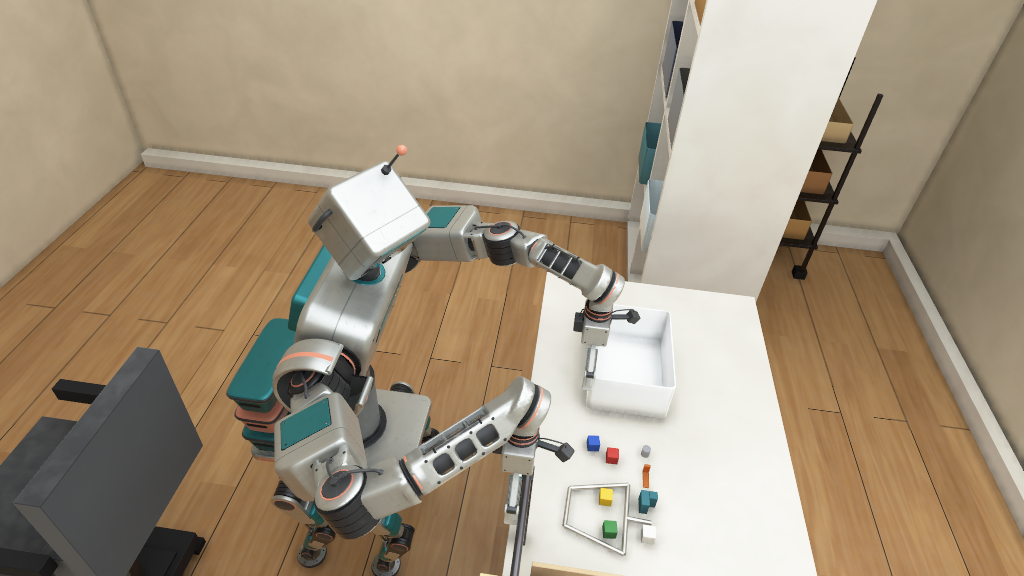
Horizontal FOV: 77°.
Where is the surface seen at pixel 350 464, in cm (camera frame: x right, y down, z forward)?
(-28.4, 31.0, 113.0)

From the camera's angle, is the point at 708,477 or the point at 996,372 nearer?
the point at 708,477

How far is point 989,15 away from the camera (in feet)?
9.589

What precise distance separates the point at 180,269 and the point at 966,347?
3.839 metres

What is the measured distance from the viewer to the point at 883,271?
356.6 cm

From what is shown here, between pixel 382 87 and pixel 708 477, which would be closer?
pixel 708 477

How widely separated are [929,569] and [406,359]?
7.107ft

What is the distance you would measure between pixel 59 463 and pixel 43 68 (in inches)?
108.53

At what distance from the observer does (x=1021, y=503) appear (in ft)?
7.934

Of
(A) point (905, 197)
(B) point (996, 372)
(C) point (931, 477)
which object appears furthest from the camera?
(A) point (905, 197)

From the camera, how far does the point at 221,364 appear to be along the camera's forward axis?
111.79 inches

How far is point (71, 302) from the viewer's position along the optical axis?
308.7 cm

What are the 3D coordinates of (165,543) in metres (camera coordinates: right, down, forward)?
(-1.154, 0.851, 2.142)

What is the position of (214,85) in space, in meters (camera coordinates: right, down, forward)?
(-1.704, -1.160, 3.683)

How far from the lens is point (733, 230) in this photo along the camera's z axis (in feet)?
8.396

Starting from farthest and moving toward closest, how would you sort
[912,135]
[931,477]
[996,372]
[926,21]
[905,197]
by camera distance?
[905,197], [912,135], [926,21], [996,372], [931,477]

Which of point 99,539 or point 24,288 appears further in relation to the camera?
point 24,288

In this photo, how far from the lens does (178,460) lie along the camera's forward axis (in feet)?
5.796

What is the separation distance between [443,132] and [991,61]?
274.6 cm

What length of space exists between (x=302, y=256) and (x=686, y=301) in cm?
215.0

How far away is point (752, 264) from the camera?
265.3 cm

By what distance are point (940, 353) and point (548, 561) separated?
253.1 centimetres

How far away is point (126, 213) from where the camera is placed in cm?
364.3
